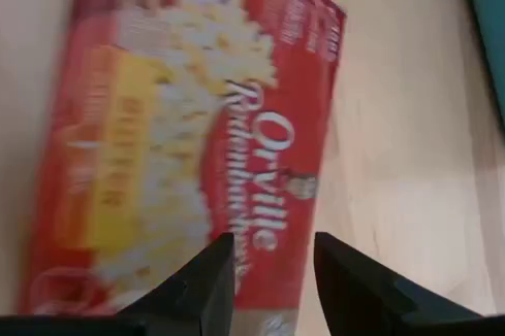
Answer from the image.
The popcorn bag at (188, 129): nearer than 5in to the end effector's fingertips? Answer yes or no. yes
